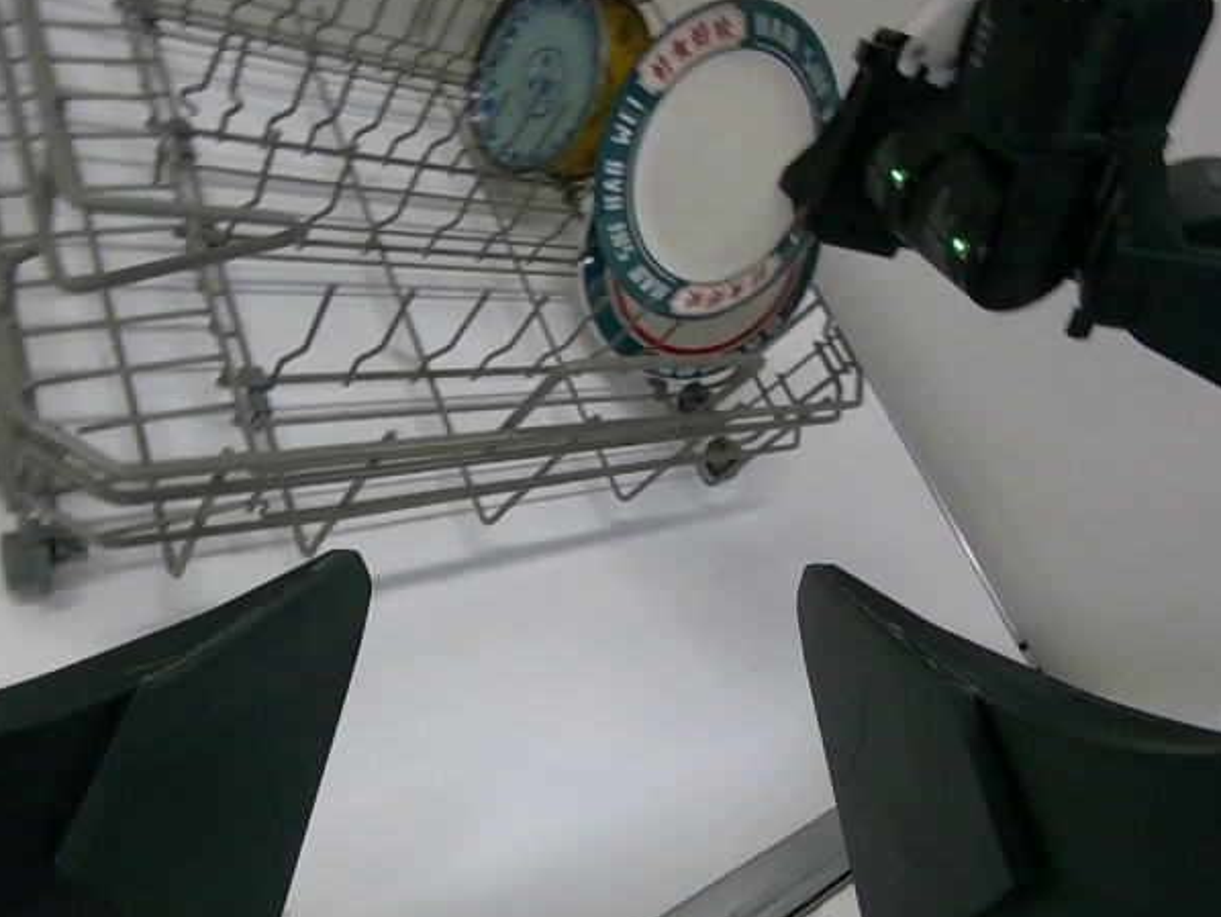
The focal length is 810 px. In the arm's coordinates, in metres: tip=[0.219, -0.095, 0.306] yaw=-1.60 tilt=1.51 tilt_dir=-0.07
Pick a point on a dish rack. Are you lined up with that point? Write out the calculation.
Dish rack: at (268, 307)
Spot straight below the gripper: (240, 842)
Offset right in the image ~ -0.065 m (as if seen from straight overhead; perspective puts the point's pixel right of the landing spot)
Offset up in the image ~ 0.300 m
Image right, in the arm's axes = (cos(yaw), sin(yaw)) = (cos(-1.60), sin(-1.60)) = (-0.029, -1.000)
Image up, in the arm's axes = (-sin(yaw), cos(yaw)) = (1.000, -0.029)
Move = offset right * image right + offset up * image up = -0.065 * (-0.029, -1.000) + 0.300 * (1.000, -0.029) = (0.302, 0.056) m
Goal = tip + move = (0.219, -0.095) + (0.302, 0.056) = (0.521, -0.039) m
Distance to move = sqrt(0.302**2 + 0.056**2) = 0.307 m
Lined up (within 0.02 m)? 0.307 >= 0.02, so no
